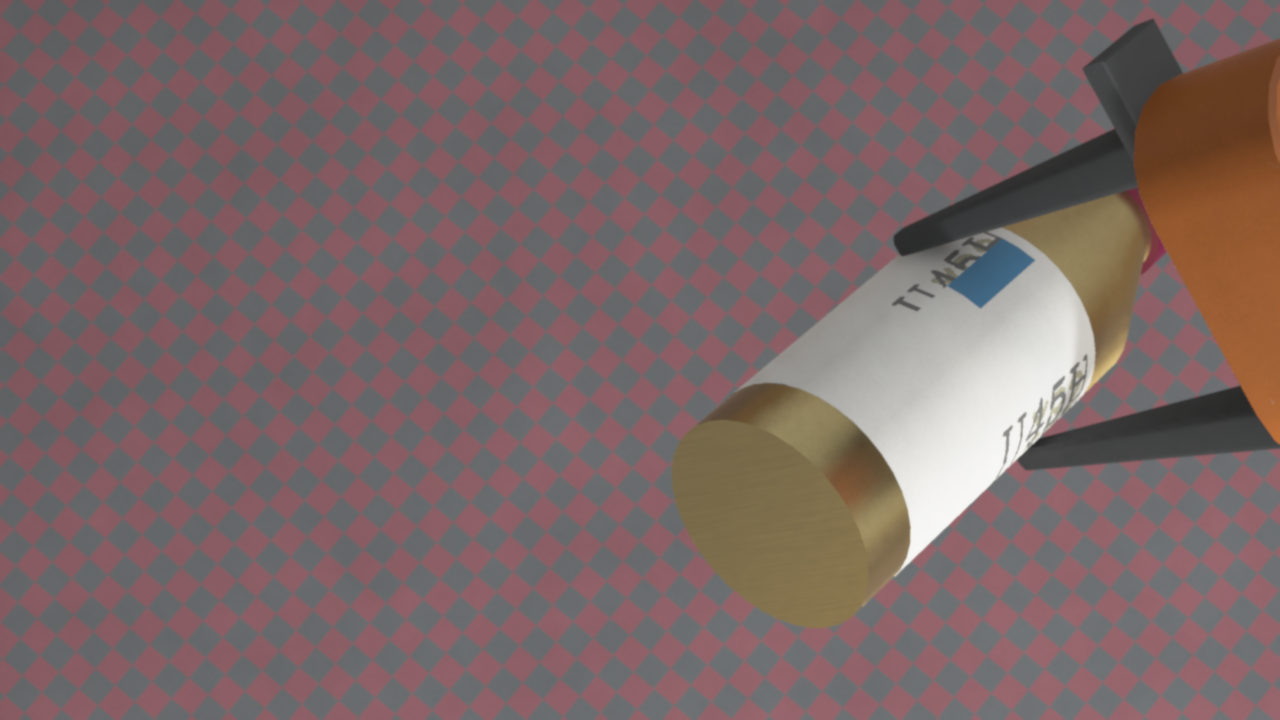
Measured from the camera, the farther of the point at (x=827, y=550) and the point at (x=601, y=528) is the point at (x=601, y=528).
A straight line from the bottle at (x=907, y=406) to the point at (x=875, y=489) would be 2.1 cm long.
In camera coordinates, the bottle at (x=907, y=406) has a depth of 54.7 cm.
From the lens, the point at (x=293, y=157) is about 93.1 cm away.
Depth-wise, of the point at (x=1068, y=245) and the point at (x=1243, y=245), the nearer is the point at (x=1243, y=245).
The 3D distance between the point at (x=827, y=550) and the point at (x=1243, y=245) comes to 10.6 cm.
